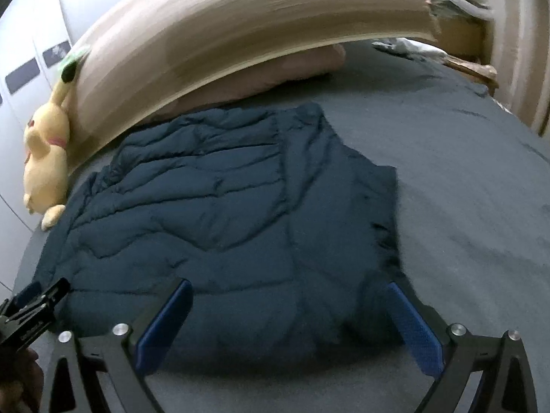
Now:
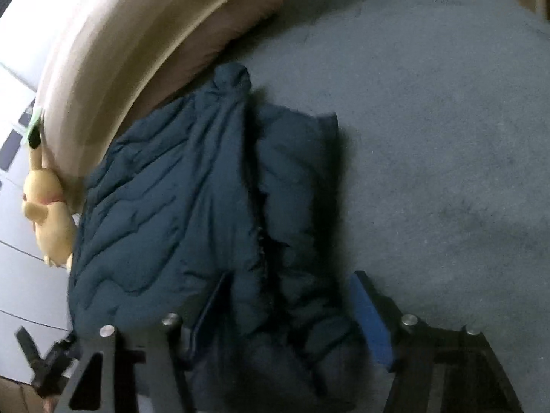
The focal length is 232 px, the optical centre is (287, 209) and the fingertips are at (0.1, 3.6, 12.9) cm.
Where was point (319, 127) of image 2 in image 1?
[384, 171]
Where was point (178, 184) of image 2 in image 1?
[285, 171]
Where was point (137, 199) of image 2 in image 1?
[217, 171]
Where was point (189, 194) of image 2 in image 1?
[303, 180]
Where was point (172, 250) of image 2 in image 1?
[277, 217]
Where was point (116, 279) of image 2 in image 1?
[184, 233]
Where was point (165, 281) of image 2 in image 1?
[261, 245]
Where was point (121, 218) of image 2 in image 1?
[197, 180]
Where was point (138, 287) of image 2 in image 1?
[223, 244]
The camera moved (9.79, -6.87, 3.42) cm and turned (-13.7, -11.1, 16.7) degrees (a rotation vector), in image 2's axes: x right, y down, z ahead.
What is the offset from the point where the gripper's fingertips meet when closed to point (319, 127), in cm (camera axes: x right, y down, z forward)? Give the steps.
Same point in image 1: (384, 171)
Lens distortion: too large to triangulate
Depth ≈ 15.8 cm
Right of the camera ≈ 2.3 cm
Down from the camera ≈ -5.9 cm
Offset = (right, down, depth) − fingertips = (2.3, -5.9, 15.8) − (0.1, 3.6, 12.9) = (2.2, -9.5, 2.9) cm
Would the fingertips close on that exact spot? no
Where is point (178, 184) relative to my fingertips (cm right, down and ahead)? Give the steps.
Same point in image 1: (285, 171)
Lens distortion: too large to triangulate
Depth ≈ 16.5 cm
Right of the camera ≈ -8.5 cm
Down from the camera ≈ -1.9 cm
Offset = (right, down, depth) − fingertips = (-8.5, -1.9, 16.5) − (0.1, 3.6, 12.9) = (-8.6, -5.5, 3.6) cm
Would the fingertips close on that exact spot? no
